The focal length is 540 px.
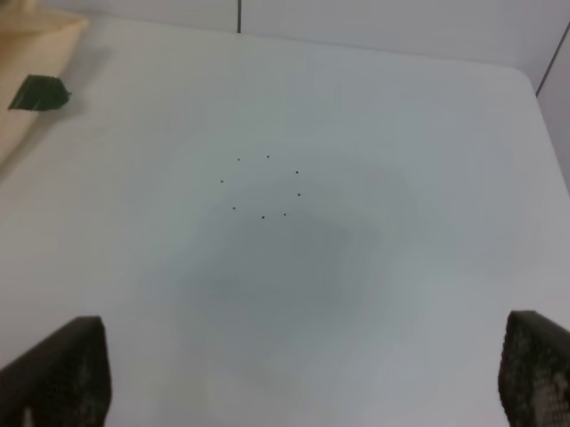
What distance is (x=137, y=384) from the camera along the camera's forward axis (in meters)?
0.382

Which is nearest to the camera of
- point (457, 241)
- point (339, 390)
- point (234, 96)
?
point (339, 390)

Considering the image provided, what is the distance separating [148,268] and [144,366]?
0.086 meters

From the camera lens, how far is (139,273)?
44.4 cm

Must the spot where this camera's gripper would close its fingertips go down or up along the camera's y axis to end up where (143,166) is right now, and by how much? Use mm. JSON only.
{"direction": "up", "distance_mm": 76}

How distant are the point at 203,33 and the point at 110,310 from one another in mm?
405

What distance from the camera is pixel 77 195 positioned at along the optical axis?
49.5 cm

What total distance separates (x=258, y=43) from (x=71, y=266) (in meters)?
0.378

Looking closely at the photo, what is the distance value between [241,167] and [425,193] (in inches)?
7.11

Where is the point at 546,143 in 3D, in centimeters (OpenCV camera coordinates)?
(27.9, -7.6, 59.0)

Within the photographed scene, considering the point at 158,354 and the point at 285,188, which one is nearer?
the point at 158,354

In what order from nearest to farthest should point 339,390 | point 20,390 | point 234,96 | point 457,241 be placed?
1. point 20,390
2. point 339,390
3. point 457,241
4. point 234,96

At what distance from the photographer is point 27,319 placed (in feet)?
1.344

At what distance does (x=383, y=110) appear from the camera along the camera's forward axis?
2.001 feet

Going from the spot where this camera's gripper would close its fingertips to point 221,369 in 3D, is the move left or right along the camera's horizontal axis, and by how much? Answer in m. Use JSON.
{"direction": "left", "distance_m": 0.050}

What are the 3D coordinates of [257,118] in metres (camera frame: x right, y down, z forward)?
(-0.031, -0.103, 0.585)

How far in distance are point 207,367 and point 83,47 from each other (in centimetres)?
44.0

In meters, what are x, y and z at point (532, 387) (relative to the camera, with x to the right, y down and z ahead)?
(0.048, 0.034, 0.107)

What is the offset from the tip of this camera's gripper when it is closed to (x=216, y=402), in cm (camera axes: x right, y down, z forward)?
(-5.1, 10.1, 25.8)

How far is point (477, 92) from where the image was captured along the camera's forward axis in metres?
0.645

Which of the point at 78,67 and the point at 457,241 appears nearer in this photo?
the point at 457,241

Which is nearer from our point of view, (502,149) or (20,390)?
(20,390)

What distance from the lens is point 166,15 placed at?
69.8 cm

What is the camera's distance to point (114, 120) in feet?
1.859

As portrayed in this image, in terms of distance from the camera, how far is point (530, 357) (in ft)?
0.352

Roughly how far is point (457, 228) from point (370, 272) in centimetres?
10.2

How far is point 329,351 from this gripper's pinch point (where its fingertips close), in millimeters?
299
